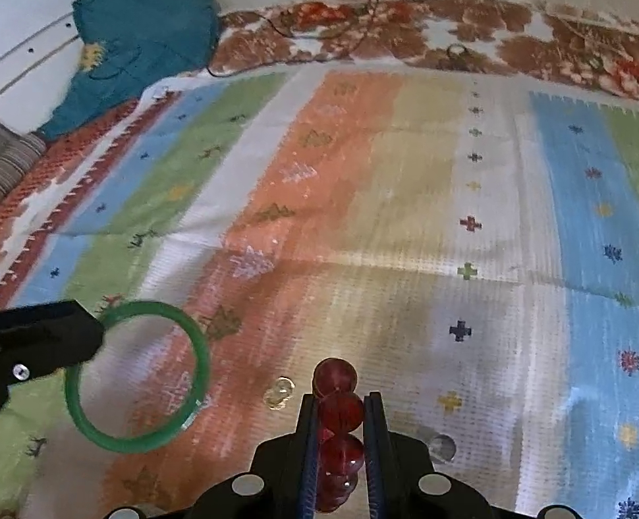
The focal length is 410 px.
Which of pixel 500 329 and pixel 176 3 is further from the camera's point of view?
pixel 176 3

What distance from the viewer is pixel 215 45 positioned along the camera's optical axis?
2.680ft

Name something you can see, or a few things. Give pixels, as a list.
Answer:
- small gold ring (281, 392)
- silvery ring (441, 446)
- red bead bracelet (337, 429)

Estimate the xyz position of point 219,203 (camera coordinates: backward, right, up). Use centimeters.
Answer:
(-43.7, -11.1, 6.4)

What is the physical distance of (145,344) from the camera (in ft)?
1.056

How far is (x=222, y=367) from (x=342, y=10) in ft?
2.745

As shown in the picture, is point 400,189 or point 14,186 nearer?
point 400,189

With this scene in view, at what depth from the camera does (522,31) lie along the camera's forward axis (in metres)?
0.627

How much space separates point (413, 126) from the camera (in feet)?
1.570

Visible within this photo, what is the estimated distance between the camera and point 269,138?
509 mm

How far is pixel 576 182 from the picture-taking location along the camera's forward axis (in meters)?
0.372

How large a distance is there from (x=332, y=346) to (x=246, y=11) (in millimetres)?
954

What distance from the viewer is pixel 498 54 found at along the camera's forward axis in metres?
0.608

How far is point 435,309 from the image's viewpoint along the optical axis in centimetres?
29.9

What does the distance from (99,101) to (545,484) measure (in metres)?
0.972

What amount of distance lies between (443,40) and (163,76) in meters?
0.566

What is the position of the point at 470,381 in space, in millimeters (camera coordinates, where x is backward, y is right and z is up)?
(-255, 104, -82)

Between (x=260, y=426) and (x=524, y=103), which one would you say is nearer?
(x=260, y=426)
